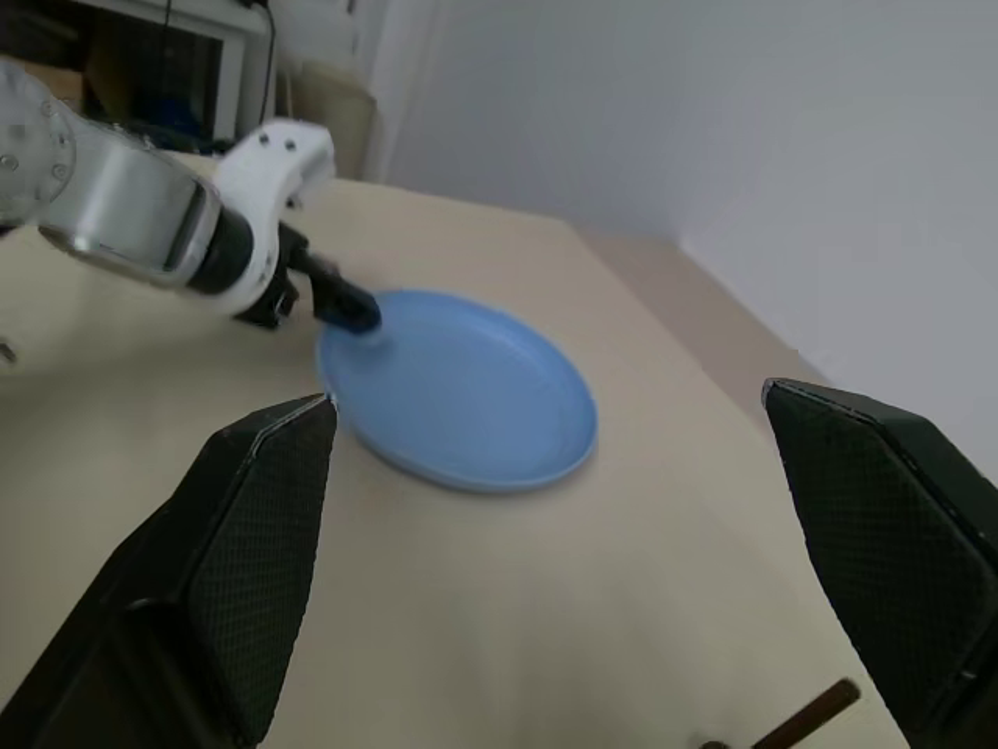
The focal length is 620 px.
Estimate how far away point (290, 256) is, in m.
0.357
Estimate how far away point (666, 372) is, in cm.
56.8
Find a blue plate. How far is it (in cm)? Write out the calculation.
Pixel: (493, 390)
Endpoints: (318, 342), (595, 443)
Size in the image = √((595 − 318)² + (443 − 342)²) = 295 px
Real size ≈ 19.4 cm
Distance = focal length × real size / size in the image = 620 × 19.4 / 295 = 40.8 cm
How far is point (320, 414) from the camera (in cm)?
9.5
